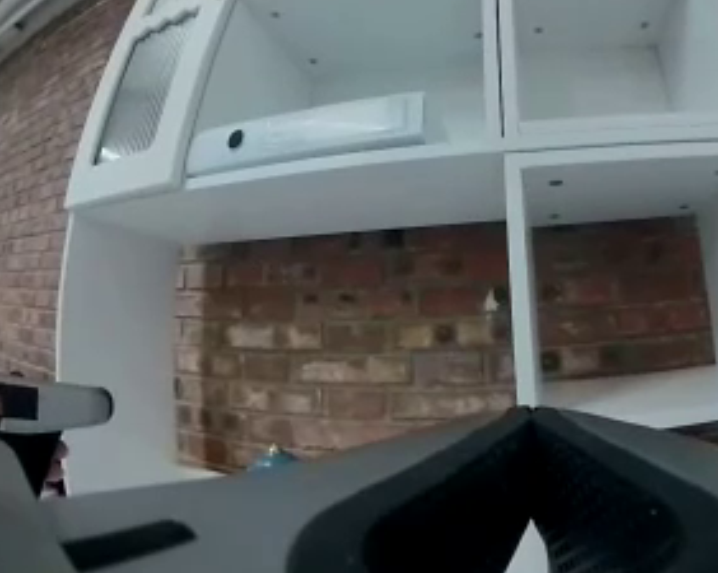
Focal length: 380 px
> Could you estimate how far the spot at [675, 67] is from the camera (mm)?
Roughly 399 millimetres.
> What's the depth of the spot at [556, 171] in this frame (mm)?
About 327 millimetres from the camera.
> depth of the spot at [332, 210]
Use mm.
The spot at [332, 210] sits about 569 millimetres away.
